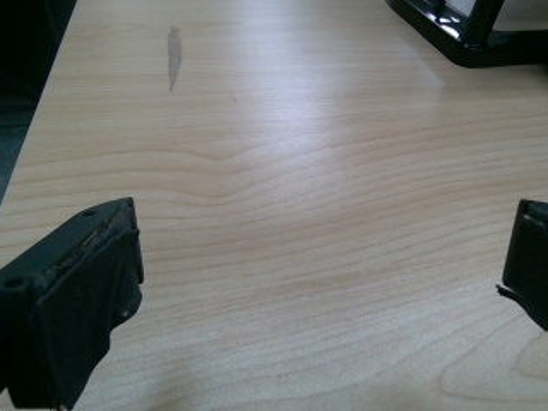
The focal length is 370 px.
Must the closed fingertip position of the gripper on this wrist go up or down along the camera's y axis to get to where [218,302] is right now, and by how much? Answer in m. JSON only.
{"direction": "down", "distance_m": 0.026}

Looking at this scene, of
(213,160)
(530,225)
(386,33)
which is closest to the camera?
(530,225)

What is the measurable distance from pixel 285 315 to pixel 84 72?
195 mm

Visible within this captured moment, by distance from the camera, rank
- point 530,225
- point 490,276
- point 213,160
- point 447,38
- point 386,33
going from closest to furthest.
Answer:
point 530,225, point 490,276, point 213,160, point 447,38, point 386,33

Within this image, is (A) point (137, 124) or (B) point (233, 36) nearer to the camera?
(A) point (137, 124)

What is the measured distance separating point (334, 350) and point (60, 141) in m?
0.159

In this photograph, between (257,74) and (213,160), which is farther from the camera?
(257,74)

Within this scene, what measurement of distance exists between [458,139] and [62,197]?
197 millimetres

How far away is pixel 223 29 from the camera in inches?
10.98

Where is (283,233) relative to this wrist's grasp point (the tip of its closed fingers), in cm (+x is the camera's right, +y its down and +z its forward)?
(-0.9, 0.4, 3.7)

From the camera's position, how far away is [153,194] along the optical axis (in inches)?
6.37

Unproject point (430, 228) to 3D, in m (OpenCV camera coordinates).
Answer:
(0.066, 0.010, 0.155)

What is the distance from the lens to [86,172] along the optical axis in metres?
0.170

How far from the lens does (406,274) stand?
0.139 m

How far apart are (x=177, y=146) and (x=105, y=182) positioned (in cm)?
3.8

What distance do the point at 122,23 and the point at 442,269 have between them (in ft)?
0.905

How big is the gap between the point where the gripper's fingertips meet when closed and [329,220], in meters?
0.044

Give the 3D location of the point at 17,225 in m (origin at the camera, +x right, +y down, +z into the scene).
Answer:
(-0.100, 0.008, 0.147)

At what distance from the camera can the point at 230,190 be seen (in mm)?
165

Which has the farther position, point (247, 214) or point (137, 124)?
point (137, 124)

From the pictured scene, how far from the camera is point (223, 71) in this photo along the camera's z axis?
23.7 centimetres

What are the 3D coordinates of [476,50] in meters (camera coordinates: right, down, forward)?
(0.139, -0.106, 0.250)

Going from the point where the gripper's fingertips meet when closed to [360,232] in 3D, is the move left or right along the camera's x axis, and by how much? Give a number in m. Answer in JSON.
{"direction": "right", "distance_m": 0.023}

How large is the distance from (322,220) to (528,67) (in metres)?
0.223

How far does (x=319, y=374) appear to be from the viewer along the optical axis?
113mm

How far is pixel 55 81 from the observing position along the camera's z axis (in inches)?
8.64

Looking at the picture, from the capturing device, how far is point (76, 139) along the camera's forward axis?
0.185m
